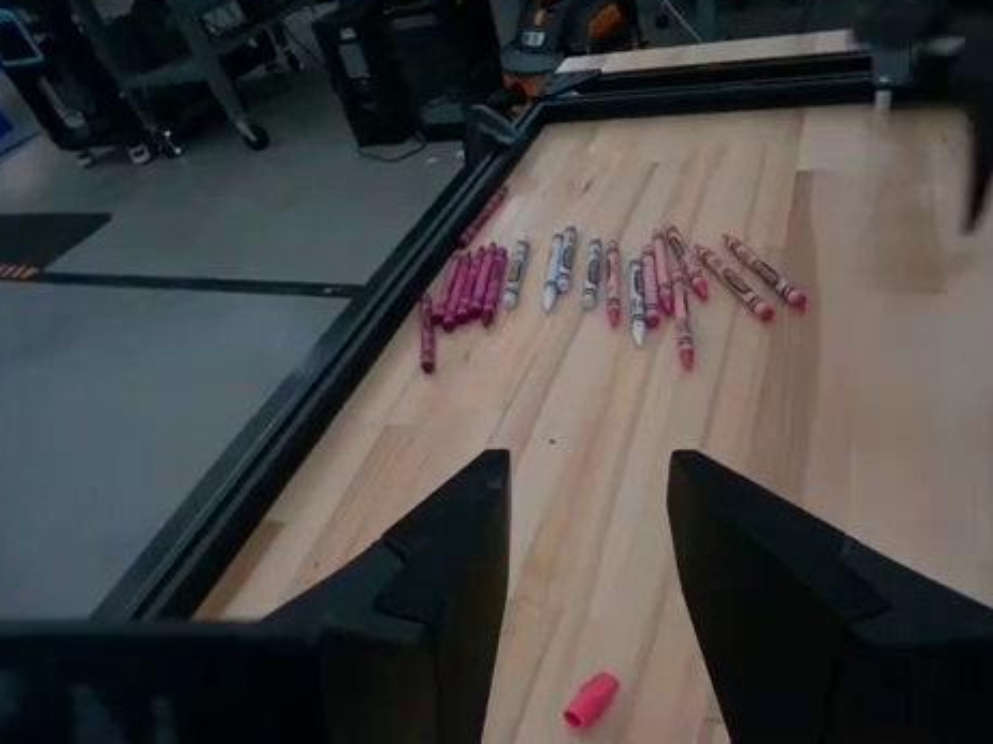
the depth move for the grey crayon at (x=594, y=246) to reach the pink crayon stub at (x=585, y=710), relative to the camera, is closer
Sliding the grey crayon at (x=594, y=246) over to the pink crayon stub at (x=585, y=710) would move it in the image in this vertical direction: down.
